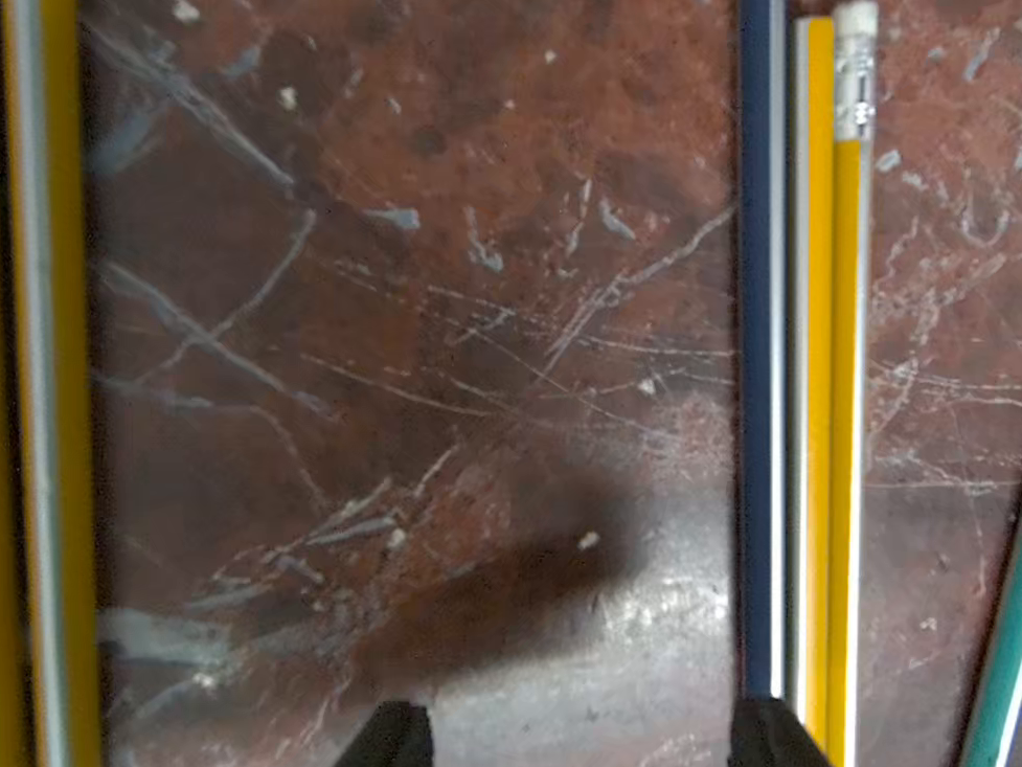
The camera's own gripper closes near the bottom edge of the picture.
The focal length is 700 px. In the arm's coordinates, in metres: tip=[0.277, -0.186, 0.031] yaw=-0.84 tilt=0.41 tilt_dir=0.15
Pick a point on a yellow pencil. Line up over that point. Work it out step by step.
Yellow pencil: pixel (860, 12)
Spot straight below the gripper: (550, 648)
Error right in the picture ≈ 0.047 m
Error up in the picture ≈ 0.094 m
Picture right, in the arm's axes = (cos(yaw), sin(yaw)) = (cos(-0.84), sin(-0.84)) = (0.667, -0.745)
Picture up, in the arm's axes = (-sin(yaw), cos(yaw)) = (0.745, 0.667)
Move = error right * picture right + error up * picture up = 0.047 * (0.667, -0.745) + 0.094 * (0.745, 0.667) = (0.101, 0.028) m
New position = tip + move = (0.277, -0.186) + (0.101, 0.028) = (0.378, -0.158) m
Length of the move = sqrt(0.101^2 + 0.028^2) = 0.105 m
Lined up before moving (within 0.02 m)? 0.105 >= 0.02, so no
